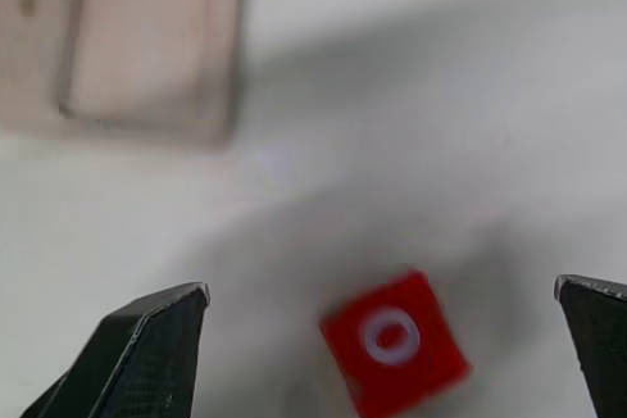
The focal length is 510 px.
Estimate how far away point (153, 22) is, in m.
0.16
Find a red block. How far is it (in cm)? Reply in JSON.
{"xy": [390, 340], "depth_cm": 13.4}
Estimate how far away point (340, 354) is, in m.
0.13
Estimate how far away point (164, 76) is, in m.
0.15
